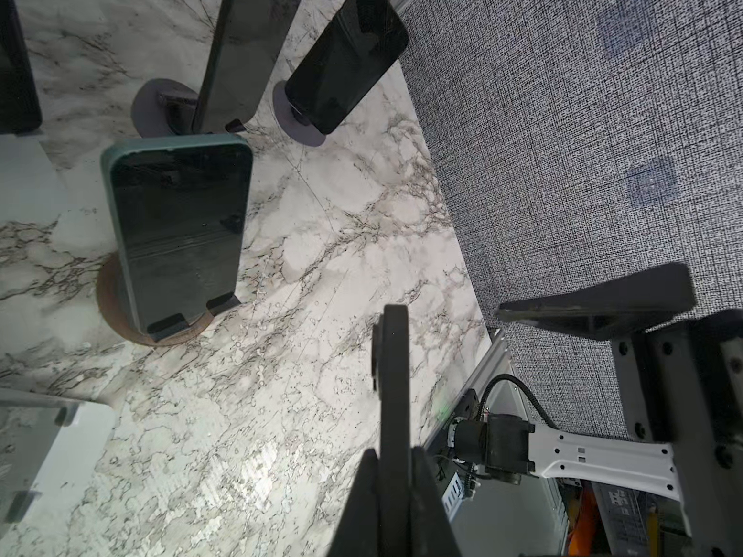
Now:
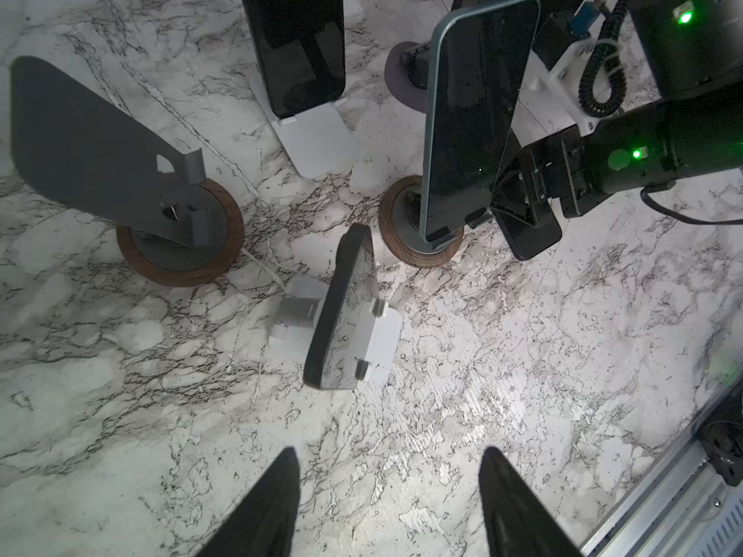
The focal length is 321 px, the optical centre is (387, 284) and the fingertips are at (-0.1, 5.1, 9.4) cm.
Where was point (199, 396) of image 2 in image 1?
out of view
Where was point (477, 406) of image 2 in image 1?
[215, 496]
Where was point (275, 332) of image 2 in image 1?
out of view
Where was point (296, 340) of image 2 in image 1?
out of view
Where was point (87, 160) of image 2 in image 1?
out of view
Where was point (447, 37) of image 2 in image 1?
[123, 164]
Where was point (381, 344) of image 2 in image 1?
[69, 458]
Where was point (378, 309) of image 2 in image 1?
[65, 417]
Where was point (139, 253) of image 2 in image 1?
out of view
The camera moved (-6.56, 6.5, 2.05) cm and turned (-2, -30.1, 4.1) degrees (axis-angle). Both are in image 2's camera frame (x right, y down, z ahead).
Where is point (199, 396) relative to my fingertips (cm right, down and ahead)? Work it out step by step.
Same point in image 1: out of view, so can't triangulate
Depth by eye ≈ 25.8 cm
Right of the camera ≈ -15.2 cm
Down from the camera ≈ 8.5 cm
Offset = (right, down, depth) - fingertips = (-15.2, 8.5, 25.8) - (-0.1, 5.1, 9.4) = (-15.1, 3.4, 16.4) cm
Between the fingers? no
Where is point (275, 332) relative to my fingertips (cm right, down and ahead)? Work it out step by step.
Same point in image 1: out of view, so can't triangulate
Depth by eye ≈ 25.8 cm
Right of the camera ≈ -9.0 cm
Down from the camera ≈ 3.6 cm
Offset = (right, down, depth) - fingertips = (-9.0, 3.6, 25.8) - (-0.1, 5.1, 9.4) = (-8.9, -1.5, 16.4) cm
Between the fingers? no
